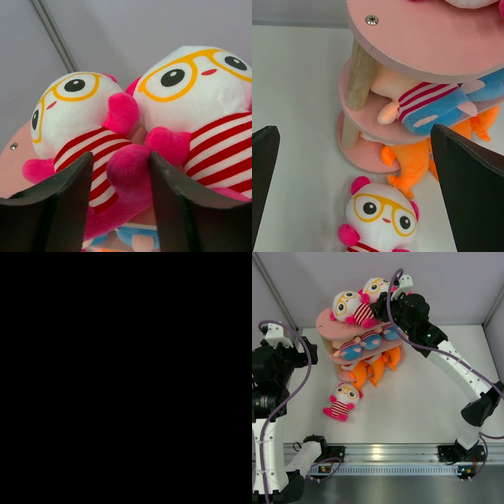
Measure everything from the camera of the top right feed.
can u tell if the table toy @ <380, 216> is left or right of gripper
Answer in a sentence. I'm going with right.
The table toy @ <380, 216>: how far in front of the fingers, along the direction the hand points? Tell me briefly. Close to 4.8 cm.
